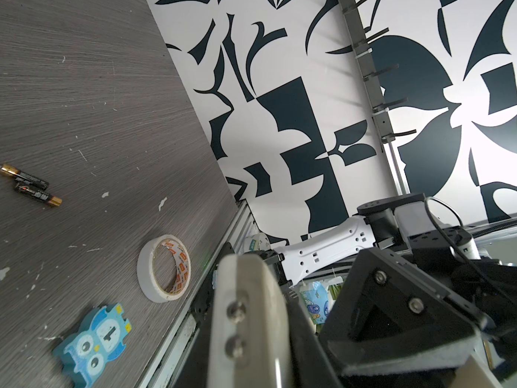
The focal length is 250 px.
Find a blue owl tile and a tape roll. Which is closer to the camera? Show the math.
Blue owl tile: at (89, 348), depth: about 25.6 cm
Tape roll: at (160, 295), depth: about 35.2 cm
Comparison: 25.6 < 35.2
Answer: blue owl tile
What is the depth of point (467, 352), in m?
0.12
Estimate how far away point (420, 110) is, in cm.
62.0
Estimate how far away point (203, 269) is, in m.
0.50
